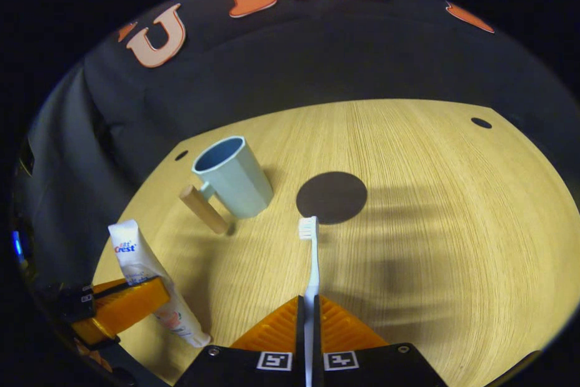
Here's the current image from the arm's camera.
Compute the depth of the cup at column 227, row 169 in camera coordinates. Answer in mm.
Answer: 205 millimeters
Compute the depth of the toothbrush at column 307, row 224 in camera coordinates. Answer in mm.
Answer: 189 millimeters
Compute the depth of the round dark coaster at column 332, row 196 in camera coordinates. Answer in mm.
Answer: 259 millimeters
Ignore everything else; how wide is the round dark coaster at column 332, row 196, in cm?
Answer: 9.2 centimeters
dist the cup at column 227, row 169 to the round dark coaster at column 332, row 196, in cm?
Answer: 13.7 centimeters
